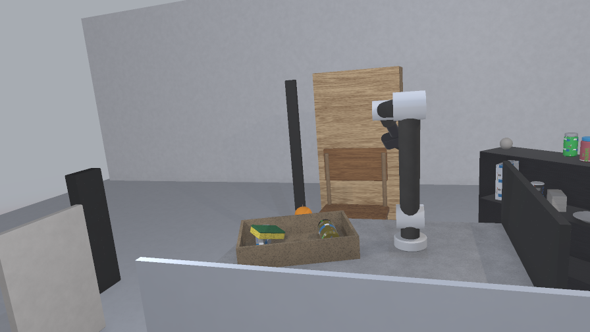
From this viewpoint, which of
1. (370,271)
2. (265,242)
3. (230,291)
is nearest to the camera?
(230,291)

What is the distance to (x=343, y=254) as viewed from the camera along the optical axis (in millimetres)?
1224

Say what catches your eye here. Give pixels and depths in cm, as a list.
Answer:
- jar (327, 229): 132.2 cm
- sponge (267, 232): 125.9 cm

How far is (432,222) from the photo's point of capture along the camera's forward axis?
1477 millimetres

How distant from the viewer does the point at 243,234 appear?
4.488ft

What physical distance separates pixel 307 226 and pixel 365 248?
9.84 inches

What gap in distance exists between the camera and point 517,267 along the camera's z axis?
1.103 metres

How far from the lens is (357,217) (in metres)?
2.439

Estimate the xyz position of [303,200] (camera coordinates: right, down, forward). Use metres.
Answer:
(0.066, 0.255, 2.908)

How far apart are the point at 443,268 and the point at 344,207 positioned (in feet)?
5.003

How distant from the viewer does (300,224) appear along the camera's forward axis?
1458mm

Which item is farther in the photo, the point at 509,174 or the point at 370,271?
the point at 509,174

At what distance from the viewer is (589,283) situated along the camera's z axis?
1831 millimetres

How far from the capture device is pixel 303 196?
9.535 ft

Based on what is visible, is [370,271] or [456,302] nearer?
[456,302]

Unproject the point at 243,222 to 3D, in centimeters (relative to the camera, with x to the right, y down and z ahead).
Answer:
(-18.6, 20.8, 143.4)

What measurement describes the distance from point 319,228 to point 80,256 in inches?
58.16

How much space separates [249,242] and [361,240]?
400mm
